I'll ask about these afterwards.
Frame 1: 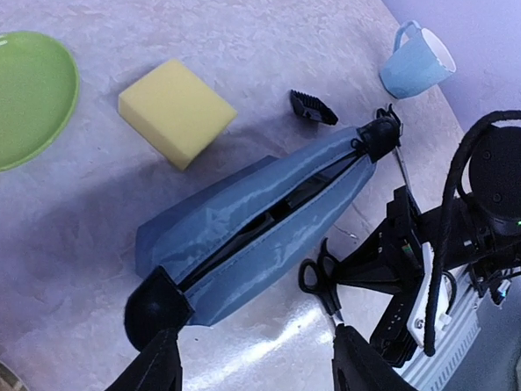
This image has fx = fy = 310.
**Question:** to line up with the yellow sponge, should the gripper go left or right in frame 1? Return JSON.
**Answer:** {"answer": "left"}

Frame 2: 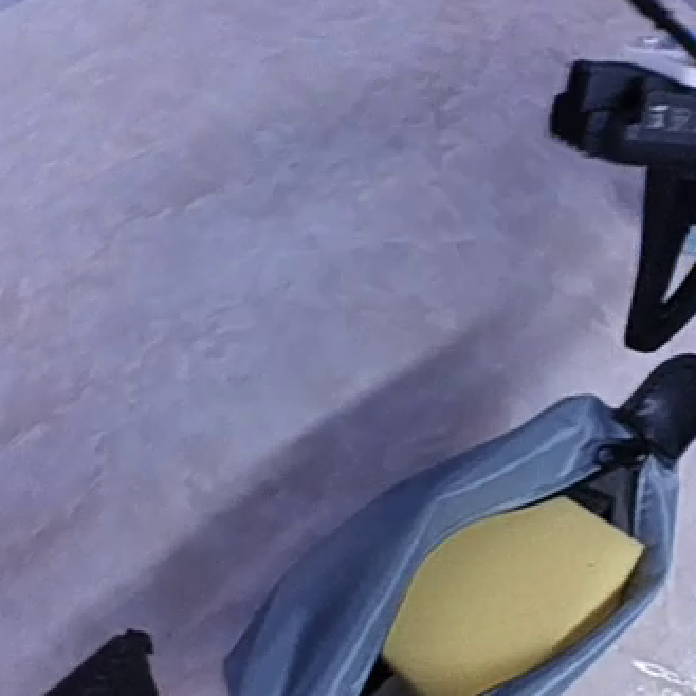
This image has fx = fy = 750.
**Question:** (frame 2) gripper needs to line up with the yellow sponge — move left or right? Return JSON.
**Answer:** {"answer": "right"}

